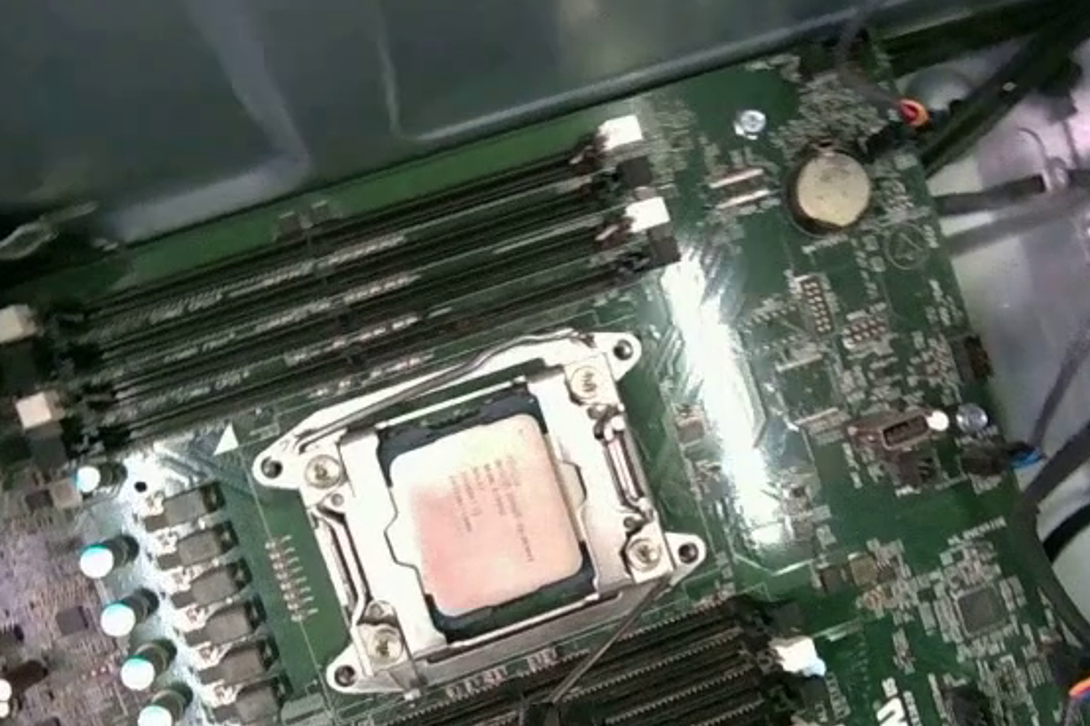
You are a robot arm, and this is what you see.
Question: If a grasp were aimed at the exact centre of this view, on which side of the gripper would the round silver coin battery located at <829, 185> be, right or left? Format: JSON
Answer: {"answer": "right"}

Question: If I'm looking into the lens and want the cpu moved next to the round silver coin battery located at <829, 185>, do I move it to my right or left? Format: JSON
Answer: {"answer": "left"}

